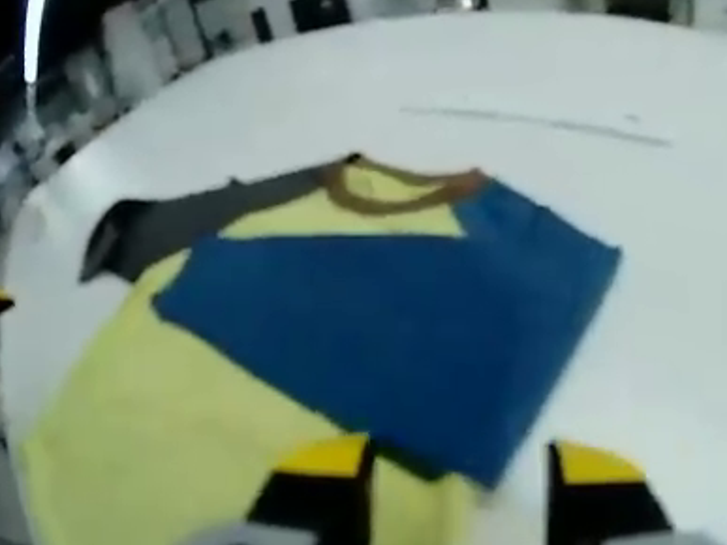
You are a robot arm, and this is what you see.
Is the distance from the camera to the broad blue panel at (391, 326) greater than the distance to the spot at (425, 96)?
No

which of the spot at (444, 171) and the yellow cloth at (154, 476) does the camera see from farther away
spot at (444, 171)

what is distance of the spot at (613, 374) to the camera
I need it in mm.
150

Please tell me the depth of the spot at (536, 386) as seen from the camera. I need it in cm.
15.1

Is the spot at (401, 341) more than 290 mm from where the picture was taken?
No

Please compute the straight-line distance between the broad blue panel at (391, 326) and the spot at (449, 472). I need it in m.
0.086

